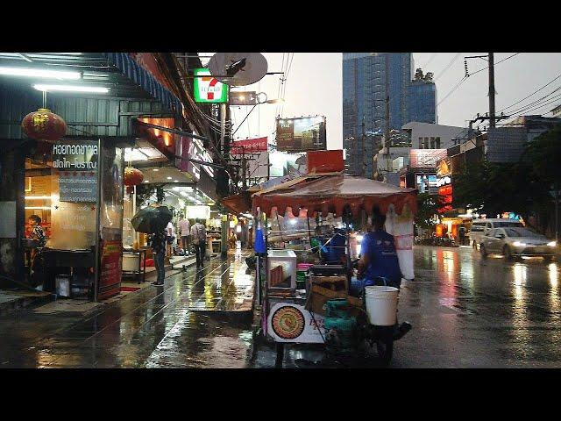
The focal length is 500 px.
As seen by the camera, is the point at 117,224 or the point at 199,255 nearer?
the point at 117,224

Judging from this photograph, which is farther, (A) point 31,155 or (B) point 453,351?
(A) point 31,155

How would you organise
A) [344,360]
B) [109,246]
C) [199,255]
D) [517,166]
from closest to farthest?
1. [344,360]
2. [109,246]
3. [199,255]
4. [517,166]

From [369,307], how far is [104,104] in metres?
7.89

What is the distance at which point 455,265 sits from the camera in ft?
76.0

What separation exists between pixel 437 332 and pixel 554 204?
30.7 metres

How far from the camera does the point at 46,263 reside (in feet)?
36.3

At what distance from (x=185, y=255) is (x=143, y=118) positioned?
38.8 ft

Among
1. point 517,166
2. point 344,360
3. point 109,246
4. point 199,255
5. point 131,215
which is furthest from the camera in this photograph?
point 517,166

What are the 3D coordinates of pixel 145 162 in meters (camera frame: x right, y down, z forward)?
(-4.27, -1.51, 15.75)

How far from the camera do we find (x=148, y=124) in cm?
1200

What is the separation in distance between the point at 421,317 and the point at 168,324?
4.98m

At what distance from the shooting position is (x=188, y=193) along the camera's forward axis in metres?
23.9

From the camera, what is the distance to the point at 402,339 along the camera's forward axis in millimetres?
8273

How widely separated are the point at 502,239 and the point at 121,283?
800 inches

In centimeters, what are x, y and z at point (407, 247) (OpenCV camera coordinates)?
(195, 57, 769)

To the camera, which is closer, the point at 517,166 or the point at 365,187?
the point at 365,187

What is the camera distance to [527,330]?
8.77 metres

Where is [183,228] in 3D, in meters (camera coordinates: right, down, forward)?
(-4.31, 0.80, 22.22)

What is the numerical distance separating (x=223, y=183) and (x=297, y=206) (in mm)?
29328

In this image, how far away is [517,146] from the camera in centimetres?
2916

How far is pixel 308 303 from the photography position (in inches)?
266

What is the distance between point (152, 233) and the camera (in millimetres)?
13750
